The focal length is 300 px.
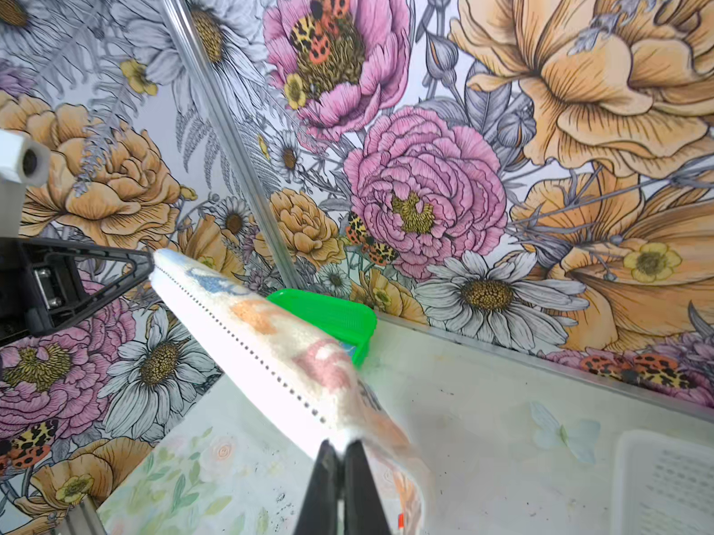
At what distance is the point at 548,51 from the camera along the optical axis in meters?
0.41

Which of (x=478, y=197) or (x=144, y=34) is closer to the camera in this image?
(x=478, y=197)

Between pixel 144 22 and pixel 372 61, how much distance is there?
1.648 feet

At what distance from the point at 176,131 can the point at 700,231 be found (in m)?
0.95

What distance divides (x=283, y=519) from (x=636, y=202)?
73.2cm

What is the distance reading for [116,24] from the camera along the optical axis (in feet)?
1.96

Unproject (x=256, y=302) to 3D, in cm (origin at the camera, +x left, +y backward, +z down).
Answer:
(5.9, -17.3, 2.0)

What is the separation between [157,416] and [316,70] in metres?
0.85

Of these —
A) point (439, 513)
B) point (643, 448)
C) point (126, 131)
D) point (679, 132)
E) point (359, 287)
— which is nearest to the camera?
point (679, 132)

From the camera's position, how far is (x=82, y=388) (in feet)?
2.01

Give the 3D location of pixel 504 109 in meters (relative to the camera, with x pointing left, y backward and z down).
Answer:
(-0.214, -0.467, -0.214)

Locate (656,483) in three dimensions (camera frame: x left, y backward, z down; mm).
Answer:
(-423, -438, 287)

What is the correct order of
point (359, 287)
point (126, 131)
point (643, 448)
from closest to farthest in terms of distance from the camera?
point (643, 448)
point (126, 131)
point (359, 287)

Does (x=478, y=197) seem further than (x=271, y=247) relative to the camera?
No

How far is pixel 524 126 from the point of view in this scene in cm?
46.5

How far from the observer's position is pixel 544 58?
415 mm

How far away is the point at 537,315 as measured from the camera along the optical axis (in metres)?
0.62

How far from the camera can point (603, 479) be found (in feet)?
1.57

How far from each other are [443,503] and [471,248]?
430 mm

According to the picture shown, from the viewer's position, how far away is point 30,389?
0.55 m

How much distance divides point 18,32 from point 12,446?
697mm

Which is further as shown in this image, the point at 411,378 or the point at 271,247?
the point at 271,247

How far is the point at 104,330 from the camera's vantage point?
2.083 ft
